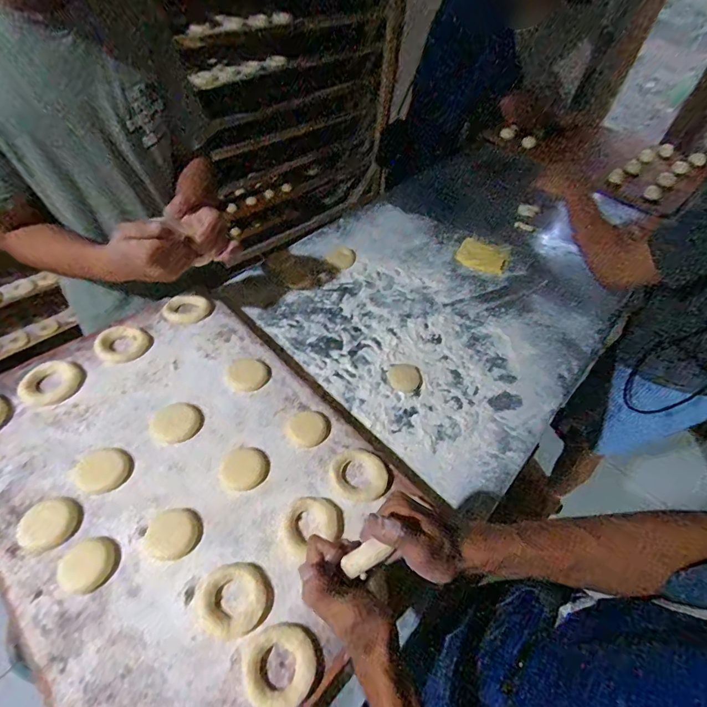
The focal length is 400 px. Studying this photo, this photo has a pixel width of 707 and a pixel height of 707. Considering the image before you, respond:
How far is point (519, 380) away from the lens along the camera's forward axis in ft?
2.304

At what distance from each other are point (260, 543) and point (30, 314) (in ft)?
5.246

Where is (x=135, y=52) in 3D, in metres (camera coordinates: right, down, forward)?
(-0.359, -0.495, 0.657)

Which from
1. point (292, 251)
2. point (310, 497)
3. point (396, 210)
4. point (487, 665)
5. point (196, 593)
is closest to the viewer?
point (487, 665)

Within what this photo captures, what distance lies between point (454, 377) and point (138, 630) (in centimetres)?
55.2

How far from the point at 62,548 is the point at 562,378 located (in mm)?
769

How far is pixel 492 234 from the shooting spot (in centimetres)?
102.3

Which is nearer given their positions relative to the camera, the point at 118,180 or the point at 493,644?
the point at 493,644

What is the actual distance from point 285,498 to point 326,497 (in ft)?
0.175

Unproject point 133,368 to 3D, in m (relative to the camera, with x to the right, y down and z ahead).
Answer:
(-0.345, 0.024, 0.625)

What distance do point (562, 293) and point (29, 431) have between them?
0.962 metres

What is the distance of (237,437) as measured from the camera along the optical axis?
21.91 inches

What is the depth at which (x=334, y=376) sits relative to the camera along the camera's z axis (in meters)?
0.685

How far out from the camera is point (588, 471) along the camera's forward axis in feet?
3.801

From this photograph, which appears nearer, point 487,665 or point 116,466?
point 487,665

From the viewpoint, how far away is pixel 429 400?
669mm

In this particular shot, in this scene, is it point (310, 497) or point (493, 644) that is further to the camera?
point (310, 497)

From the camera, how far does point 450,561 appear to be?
35.1 centimetres

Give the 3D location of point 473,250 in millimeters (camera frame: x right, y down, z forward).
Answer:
(281, -242, 933)

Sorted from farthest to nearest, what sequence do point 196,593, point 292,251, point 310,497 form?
point 292,251 → point 310,497 → point 196,593

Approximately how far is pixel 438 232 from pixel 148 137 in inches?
24.81

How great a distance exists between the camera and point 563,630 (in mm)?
393

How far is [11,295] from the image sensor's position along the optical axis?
148.1 cm
